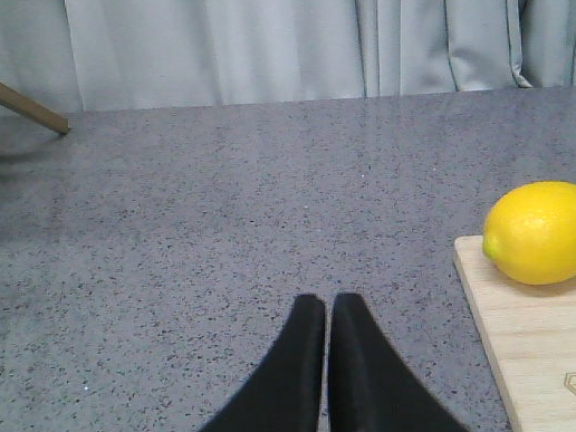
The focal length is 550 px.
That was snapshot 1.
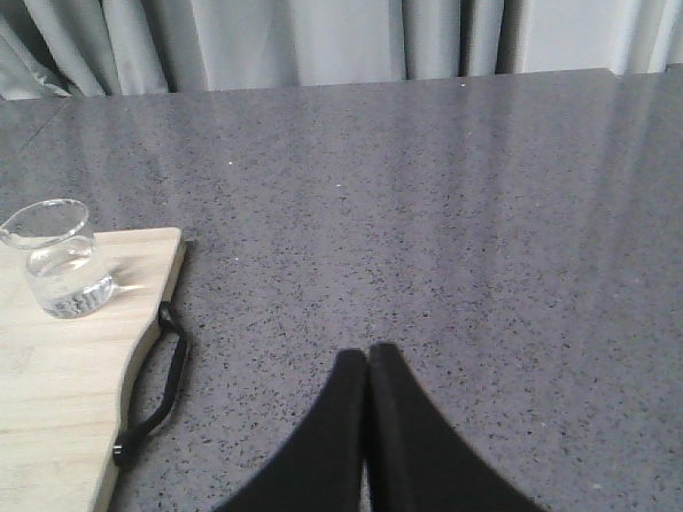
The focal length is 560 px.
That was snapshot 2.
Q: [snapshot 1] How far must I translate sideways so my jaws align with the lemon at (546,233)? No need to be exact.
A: Right 5 inches
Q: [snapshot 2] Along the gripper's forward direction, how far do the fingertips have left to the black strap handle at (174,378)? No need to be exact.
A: About 7 inches
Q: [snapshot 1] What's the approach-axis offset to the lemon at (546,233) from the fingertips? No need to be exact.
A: About 8 inches
